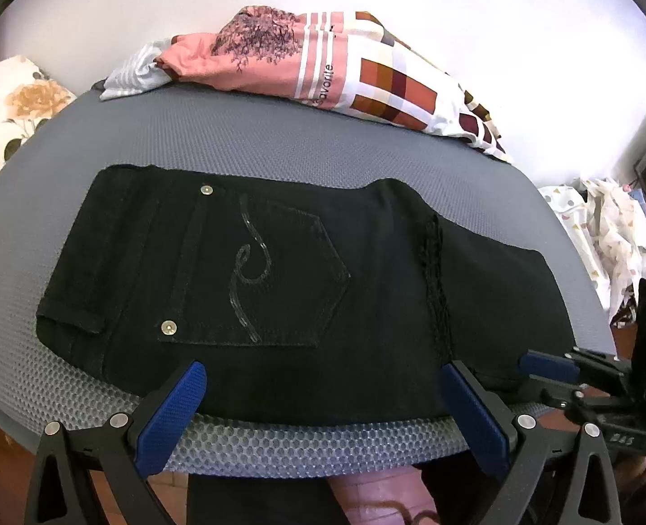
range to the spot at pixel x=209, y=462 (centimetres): 12.2
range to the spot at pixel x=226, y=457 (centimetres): 12.6
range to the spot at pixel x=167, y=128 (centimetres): 31.0
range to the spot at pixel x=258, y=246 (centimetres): 20.0
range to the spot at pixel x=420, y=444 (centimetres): 16.0
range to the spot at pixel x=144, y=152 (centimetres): 27.1
